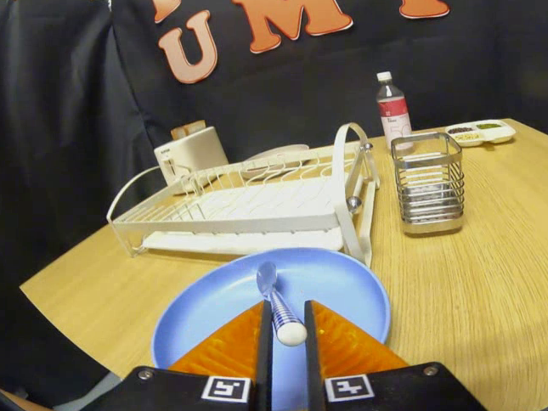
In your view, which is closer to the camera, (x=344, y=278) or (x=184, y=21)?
(x=344, y=278)

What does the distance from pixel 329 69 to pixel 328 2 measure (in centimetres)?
25.8

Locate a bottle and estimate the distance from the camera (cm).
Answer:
(392, 108), 46.5 cm

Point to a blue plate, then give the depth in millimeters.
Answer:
(347,291), 222 millimeters

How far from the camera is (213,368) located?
0.288 feet

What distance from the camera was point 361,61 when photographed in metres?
0.667

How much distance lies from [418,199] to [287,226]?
146mm

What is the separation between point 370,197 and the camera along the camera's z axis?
1.181 ft

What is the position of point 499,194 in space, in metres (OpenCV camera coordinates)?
(0.285, -0.011, 0.269)

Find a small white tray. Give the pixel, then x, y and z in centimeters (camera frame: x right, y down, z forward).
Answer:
(482,132), at (43.4, -17.0, 44.2)

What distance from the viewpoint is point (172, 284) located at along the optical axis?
1.057 ft

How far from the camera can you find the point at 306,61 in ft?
2.401

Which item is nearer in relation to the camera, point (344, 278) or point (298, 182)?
point (344, 278)

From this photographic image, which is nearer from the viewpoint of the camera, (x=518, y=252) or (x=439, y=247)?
(x=518, y=252)

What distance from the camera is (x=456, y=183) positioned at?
24.3 cm

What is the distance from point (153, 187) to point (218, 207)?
2.522ft

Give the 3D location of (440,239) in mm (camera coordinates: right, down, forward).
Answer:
(171, 42, 250)

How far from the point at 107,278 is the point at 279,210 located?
31.5 cm

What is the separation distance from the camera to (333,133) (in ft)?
2.679

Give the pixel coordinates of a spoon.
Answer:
[277, 299]

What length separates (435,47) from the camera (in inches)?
21.84

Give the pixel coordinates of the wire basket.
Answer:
[427, 186]

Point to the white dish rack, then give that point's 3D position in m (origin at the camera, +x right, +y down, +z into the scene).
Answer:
[244,205], at (-0.053, -0.001, 0.492)
